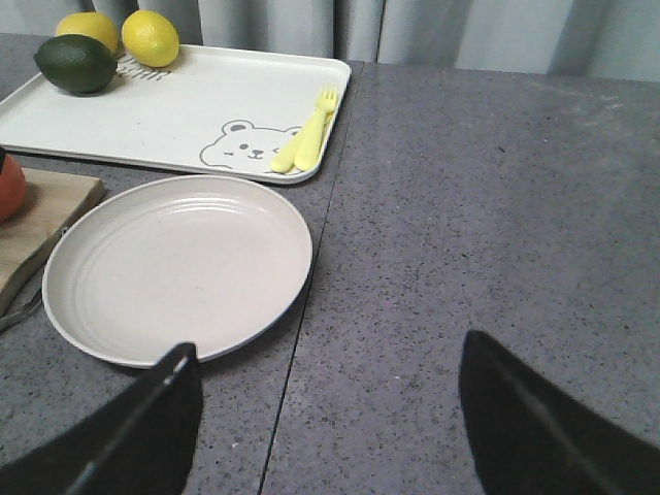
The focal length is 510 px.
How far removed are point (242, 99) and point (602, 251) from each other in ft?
1.382

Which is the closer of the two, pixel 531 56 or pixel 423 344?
pixel 423 344

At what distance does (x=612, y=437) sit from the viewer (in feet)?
0.235

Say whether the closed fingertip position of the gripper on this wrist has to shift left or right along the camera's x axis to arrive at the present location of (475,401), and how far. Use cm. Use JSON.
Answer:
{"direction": "right", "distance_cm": 2.8}

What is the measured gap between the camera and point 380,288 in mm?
402

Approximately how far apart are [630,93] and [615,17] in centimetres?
9.9

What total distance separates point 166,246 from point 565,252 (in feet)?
1.110

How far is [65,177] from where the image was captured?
478 mm

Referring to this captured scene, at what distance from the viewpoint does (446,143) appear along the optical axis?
0.555 metres

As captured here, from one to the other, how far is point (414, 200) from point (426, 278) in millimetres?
100

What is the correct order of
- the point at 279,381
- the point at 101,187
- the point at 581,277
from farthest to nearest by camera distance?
the point at 101,187
the point at 581,277
the point at 279,381

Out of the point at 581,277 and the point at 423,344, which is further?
the point at 581,277

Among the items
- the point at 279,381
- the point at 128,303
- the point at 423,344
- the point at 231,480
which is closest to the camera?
the point at 231,480

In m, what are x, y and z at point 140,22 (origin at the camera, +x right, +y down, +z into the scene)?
(-0.228, -0.262, 0.628)

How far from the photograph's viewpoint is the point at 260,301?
38.4 cm

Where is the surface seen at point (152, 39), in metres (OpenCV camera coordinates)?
(-0.214, -0.240, 0.627)

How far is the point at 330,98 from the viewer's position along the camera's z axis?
23.57 inches

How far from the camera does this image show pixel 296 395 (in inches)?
13.08

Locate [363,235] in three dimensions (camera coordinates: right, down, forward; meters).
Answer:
(0.033, 0.000, 0.446)

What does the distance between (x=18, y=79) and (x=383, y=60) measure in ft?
1.563

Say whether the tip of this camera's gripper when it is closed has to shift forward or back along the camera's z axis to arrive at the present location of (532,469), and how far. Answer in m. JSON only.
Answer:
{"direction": "back", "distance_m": 0.037}

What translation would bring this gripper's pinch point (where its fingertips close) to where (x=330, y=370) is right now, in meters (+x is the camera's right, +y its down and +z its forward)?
(0.000, 0.060, 0.230)

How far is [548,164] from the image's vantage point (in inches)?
20.77

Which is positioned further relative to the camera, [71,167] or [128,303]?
[71,167]

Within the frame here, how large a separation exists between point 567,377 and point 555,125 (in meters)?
0.342

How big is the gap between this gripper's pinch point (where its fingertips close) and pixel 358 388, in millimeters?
231

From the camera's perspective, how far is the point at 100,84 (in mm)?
606
